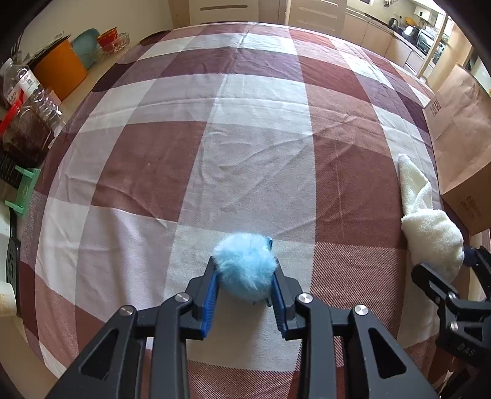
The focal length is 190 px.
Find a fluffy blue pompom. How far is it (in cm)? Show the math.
Pixel: (244, 259)
Edge pixels: (218, 272), (275, 261)
Span in the image = √((275 − 218)² + (272 − 261)²) = 58 px
Real span ≈ 3.3 cm
Distance = focal length × real span ÷ span in the image = 190 × 3.3 ÷ 58 = 10.8 cm
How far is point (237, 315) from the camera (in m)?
0.11
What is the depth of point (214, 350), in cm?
10.2
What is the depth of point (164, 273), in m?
0.12
